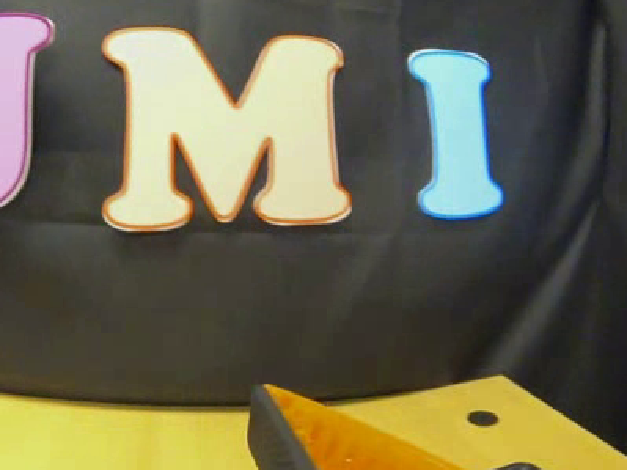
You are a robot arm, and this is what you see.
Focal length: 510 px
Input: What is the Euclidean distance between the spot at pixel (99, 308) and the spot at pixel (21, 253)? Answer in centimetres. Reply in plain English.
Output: The spot at pixel (21, 253) lies at a distance from the spot at pixel (99, 308) of about 13.4 centimetres.
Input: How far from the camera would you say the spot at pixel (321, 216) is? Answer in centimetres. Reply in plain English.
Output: The distance between the camera and the spot at pixel (321, 216) comes out to 68.8 centimetres.
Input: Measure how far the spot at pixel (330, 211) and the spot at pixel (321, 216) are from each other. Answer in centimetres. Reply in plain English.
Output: Measured in 3D, the distance from the spot at pixel (330, 211) to the spot at pixel (321, 216) is 1.5 centimetres.
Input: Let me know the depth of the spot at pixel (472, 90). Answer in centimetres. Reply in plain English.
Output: The distance from the camera to the spot at pixel (472, 90) is 75.1 centimetres.
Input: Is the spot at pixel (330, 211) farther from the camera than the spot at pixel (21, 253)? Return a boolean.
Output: true
